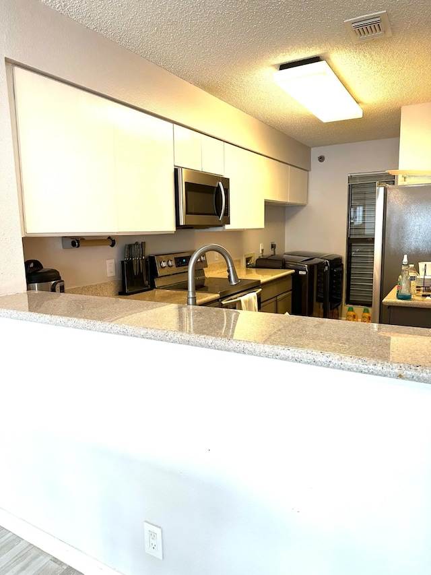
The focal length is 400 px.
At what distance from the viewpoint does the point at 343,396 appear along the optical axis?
91 centimetres

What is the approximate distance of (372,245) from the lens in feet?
15.8

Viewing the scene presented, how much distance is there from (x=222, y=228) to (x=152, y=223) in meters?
0.91

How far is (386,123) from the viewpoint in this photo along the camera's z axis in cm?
380

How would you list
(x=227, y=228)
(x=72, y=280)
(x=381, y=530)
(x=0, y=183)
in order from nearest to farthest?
(x=381, y=530) < (x=0, y=183) < (x=72, y=280) < (x=227, y=228)

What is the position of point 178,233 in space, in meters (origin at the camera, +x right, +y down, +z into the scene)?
(-0.30, -0.44, 3.29)

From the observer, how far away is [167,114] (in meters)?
2.45

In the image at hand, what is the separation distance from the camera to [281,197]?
4289 millimetres

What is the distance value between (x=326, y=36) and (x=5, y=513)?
269 cm

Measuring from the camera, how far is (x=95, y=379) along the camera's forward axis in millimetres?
1317

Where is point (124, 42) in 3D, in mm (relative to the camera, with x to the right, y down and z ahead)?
(-466, -1257, 2074)

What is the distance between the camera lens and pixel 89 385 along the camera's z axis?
4.39 ft

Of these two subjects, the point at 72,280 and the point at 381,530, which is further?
the point at 72,280

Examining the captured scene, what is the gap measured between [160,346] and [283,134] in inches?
140

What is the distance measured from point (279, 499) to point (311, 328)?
0.45 m

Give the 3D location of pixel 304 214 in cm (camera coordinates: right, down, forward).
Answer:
(113, -94, 516)

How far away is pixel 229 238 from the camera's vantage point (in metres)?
4.07

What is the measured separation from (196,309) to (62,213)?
95 centimetres

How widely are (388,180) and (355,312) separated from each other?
1.61 metres

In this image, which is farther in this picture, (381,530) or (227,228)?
(227,228)

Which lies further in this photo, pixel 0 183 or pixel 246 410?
pixel 0 183

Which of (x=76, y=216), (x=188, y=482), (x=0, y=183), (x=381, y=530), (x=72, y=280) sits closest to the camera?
(x=381, y=530)

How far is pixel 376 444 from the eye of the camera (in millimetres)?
895
